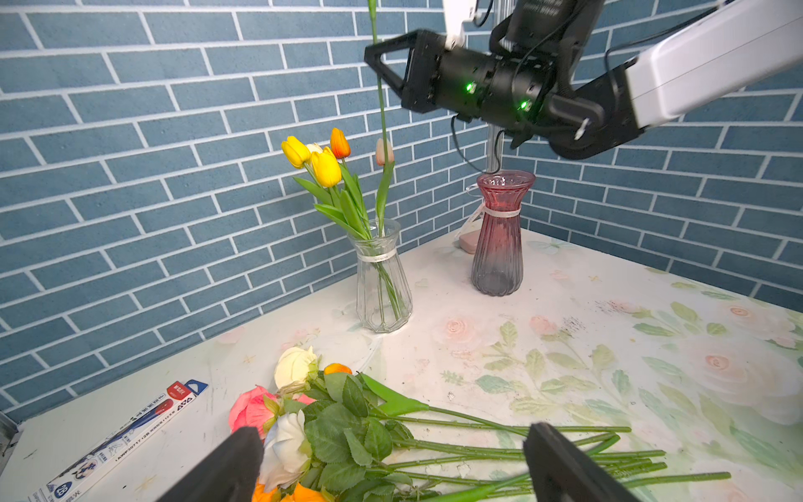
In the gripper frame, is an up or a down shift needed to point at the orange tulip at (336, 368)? Down.
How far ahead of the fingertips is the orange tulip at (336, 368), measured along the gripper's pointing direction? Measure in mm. 239 millimeters.
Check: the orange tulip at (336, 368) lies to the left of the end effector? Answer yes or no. Yes.
